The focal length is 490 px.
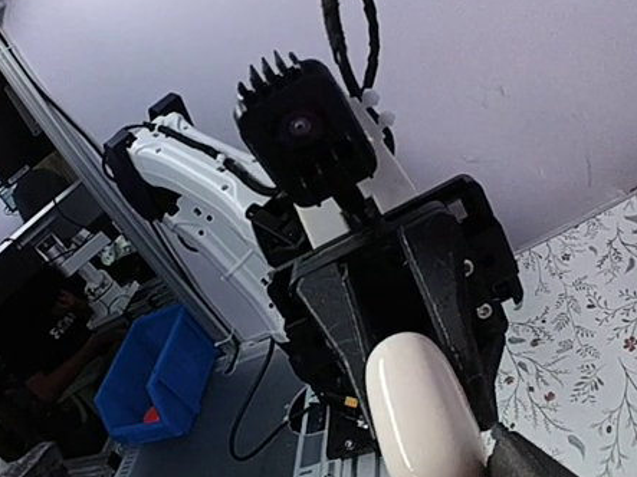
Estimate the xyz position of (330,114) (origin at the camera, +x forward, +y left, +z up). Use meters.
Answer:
(0.164, -0.004, 0.042)

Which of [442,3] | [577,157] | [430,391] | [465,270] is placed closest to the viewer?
[430,391]

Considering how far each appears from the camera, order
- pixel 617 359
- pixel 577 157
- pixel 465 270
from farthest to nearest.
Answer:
pixel 577 157 → pixel 617 359 → pixel 465 270

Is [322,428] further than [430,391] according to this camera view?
Yes

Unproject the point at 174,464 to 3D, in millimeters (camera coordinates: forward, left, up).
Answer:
(683, 216, -353)

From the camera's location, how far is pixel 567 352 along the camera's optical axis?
0.49 metres

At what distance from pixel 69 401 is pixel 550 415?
1.63m

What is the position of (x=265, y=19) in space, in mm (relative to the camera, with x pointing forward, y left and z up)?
(597, 66, 287)

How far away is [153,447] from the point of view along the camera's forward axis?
74.9cm

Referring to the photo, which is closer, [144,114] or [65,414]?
[144,114]

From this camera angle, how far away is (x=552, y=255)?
24.45 inches

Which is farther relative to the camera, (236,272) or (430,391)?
(236,272)

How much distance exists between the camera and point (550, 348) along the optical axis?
50.7 cm

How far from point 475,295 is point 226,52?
547 millimetres

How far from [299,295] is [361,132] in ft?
0.21

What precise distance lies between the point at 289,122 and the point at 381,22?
1.638 feet

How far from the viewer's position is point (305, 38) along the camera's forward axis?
60.6 centimetres

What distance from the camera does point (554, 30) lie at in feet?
1.88

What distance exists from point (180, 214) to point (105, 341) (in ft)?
3.56

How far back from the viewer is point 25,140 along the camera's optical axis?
0.79m

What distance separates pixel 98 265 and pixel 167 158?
1.04 metres

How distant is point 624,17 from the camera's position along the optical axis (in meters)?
0.55

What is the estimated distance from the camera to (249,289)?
536 millimetres
